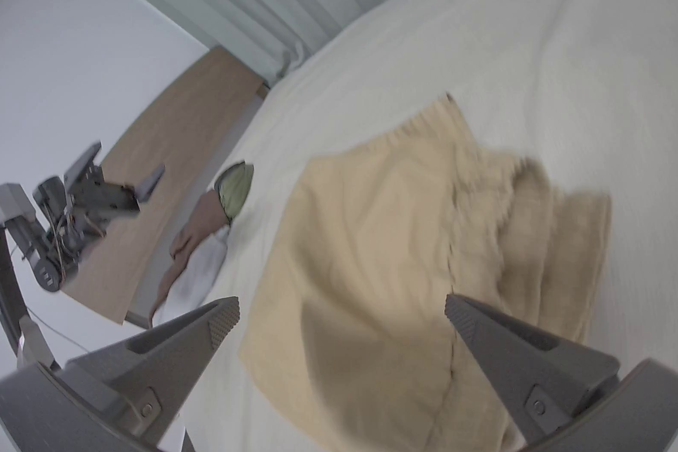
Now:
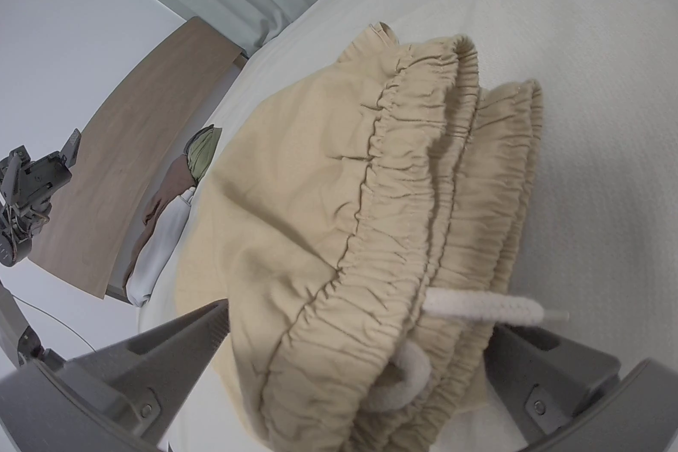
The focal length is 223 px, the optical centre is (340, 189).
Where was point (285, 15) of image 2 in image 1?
[306, 46]
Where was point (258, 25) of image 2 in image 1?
[280, 56]
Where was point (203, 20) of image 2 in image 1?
[226, 49]
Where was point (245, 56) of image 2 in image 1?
[267, 86]
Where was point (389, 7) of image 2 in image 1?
[436, 64]
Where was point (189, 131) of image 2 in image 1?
[214, 161]
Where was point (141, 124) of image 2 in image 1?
[165, 152]
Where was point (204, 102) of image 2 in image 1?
[227, 131]
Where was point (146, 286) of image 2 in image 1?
hidden
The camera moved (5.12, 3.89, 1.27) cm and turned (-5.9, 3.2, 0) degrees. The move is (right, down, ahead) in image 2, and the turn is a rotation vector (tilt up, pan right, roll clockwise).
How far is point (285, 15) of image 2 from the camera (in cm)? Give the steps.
Match in image 1: (306, 46)
Lens distortion: too large to triangulate
Depth ~ 100.9 cm
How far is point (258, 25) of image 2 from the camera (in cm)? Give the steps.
Match in image 1: (280, 56)
Lens distortion: too large to triangulate
Depth ~ 104.6 cm
